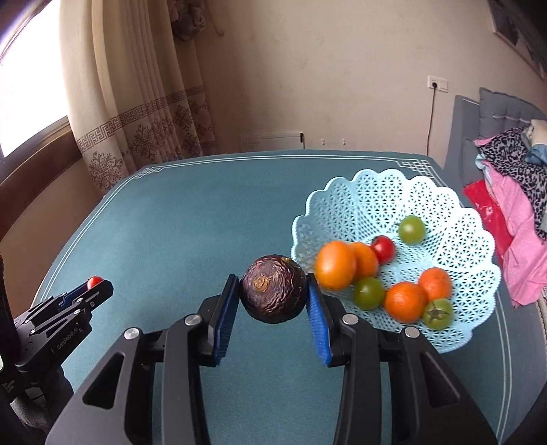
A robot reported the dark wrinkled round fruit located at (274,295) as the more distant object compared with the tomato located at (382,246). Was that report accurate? no
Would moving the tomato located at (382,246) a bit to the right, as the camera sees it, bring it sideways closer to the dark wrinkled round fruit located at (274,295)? no
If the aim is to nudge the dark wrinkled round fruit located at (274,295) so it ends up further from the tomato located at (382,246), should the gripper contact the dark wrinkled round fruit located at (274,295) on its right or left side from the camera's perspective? right
